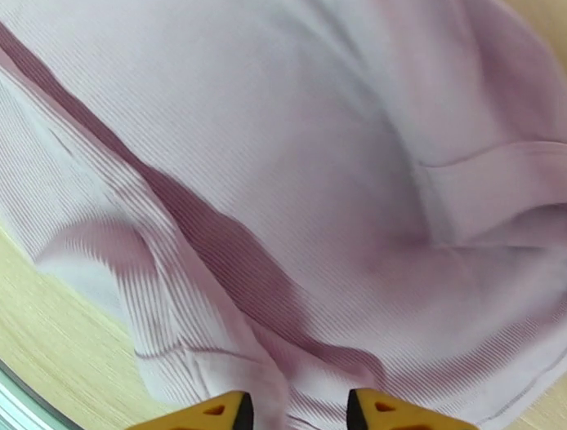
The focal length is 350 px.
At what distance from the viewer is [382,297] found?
13.0cm

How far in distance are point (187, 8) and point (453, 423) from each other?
145 millimetres

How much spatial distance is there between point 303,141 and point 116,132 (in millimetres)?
67

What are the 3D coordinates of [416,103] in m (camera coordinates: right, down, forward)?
(0.043, -0.037, 0.103)

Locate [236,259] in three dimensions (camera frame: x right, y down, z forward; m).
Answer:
(-0.017, 0.016, 0.125)

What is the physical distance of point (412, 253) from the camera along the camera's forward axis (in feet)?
0.405

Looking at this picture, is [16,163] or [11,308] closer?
[16,163]

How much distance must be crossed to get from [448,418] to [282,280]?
0.078 m

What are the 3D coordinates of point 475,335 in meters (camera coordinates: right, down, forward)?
(0.091, 0.057, 0.138)

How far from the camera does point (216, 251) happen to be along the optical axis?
4.87 inches

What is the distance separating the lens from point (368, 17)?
97 millimetres

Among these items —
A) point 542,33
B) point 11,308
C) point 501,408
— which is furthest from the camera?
point 501,408

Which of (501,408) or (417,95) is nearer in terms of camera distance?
(417,95)

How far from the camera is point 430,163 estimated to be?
107mm

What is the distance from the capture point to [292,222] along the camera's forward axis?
0.121 meters

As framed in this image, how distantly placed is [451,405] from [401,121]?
0.155 meters

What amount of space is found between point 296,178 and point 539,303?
0.140m

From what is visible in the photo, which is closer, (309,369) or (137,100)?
(137,100)

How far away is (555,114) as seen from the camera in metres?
0.107

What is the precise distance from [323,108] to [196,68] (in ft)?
0.148

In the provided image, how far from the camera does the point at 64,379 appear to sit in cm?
14.6

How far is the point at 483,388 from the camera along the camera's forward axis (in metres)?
0.150

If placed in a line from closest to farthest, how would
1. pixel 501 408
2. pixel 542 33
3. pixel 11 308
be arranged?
pixel 542 33
pixel 11 308
pixel 501 408
